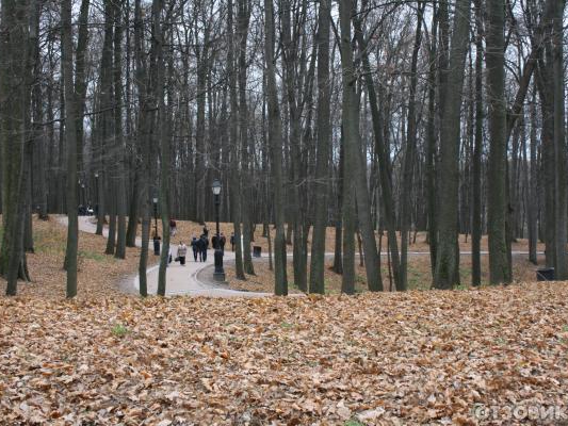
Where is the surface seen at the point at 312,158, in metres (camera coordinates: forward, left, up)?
(26.11, -1.17, 2.23)

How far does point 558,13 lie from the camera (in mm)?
17105

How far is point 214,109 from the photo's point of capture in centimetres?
3456

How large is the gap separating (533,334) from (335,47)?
44.1 ft

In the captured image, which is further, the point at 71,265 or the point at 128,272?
the point at 128,272

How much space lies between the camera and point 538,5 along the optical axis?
20.5 m

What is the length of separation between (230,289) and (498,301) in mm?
13180

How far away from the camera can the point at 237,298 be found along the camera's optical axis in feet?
38.6

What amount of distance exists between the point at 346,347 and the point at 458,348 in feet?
4.25

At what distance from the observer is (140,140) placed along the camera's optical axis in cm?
1672

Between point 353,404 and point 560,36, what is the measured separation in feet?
46.4

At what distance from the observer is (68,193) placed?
12.5m

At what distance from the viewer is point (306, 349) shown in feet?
23.9

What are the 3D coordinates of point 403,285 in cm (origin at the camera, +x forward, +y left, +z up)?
(1982, -369, -226)

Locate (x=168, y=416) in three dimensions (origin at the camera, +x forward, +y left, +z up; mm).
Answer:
(5328, 951, -1686)

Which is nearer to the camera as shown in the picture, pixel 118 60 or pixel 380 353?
pixel 380 353

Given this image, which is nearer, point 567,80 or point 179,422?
point 179,422

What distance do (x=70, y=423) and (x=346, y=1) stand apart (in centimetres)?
1014

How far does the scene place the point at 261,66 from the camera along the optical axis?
57.5 feet

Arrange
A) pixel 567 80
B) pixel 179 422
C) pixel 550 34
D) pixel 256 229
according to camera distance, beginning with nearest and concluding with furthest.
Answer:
pixel 179 422 < pixel 550 34 < pixel 567 80 < pixel 256 229

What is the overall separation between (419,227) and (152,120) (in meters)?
37.8

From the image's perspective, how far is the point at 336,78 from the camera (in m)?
16.1

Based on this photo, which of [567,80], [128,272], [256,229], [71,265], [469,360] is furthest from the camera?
[256,229]
